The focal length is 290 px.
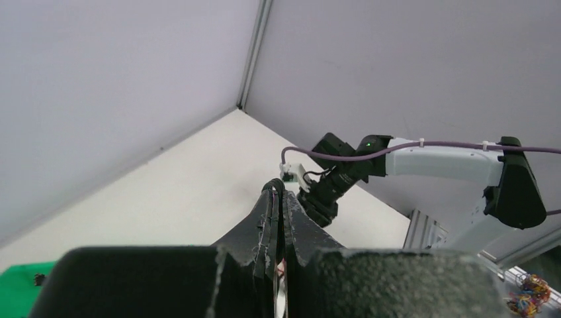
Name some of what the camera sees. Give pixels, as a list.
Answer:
- black cable (274, 184)

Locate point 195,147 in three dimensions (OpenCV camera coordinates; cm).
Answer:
(-26.3, -4.2, 85.1)

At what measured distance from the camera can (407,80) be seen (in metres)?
0.746

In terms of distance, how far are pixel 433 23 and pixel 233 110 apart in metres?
0.669

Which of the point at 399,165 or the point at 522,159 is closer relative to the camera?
the point at 522,159

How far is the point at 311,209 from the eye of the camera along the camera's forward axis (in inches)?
25.07

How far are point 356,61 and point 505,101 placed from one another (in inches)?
14.50

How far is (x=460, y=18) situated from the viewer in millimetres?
627

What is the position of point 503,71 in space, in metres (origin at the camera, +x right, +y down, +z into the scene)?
(0.492, -0.201, 0.634)

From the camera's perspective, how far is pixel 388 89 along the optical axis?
0.783m

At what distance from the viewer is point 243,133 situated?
3.143 ft

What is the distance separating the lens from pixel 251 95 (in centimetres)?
103.5

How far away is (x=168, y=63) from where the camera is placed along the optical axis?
66.3 centimetres

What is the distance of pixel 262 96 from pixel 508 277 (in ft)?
3.123

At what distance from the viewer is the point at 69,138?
1.797ft

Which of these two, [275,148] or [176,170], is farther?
[275,148]

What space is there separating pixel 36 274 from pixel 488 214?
736 mm
